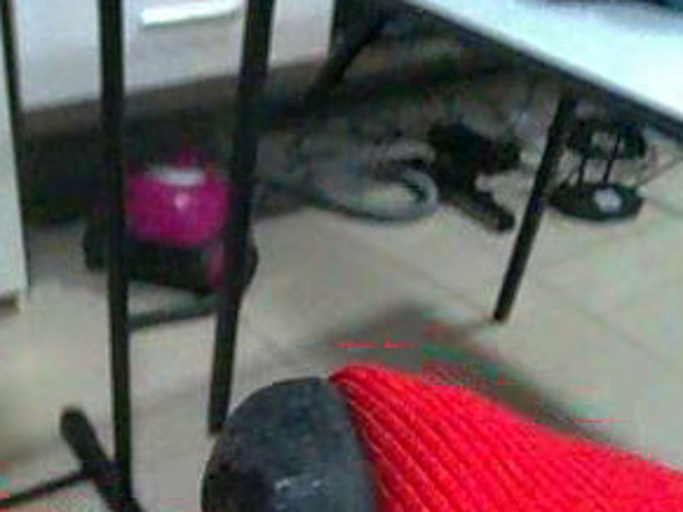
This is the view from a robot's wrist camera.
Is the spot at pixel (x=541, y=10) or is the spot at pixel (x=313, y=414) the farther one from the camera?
the spot at pixel (x=541, y=10)

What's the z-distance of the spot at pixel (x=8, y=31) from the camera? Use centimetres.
123.9 centimeters

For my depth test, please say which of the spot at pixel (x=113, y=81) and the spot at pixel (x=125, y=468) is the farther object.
the spot at pixel (x=125, y=468)

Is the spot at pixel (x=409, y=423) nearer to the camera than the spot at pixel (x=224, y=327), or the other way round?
the spot at pixel (x=409, y=423)

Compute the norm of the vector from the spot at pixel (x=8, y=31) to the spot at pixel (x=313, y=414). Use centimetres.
127.4 centimeters

